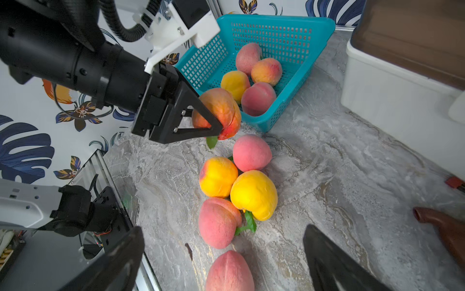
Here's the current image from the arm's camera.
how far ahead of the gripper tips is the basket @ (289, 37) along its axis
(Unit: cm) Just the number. 39.8
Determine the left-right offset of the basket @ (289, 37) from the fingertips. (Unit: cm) right by 15.3
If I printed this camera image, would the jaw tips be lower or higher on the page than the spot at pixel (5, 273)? higher
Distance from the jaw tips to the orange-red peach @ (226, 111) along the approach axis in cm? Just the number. 13.8
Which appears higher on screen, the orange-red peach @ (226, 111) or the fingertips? the orange-red peach @ (226, 111)
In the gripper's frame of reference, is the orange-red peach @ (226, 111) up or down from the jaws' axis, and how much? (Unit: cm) up by 2.9
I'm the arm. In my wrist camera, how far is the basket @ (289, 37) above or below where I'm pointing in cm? up by 12.3
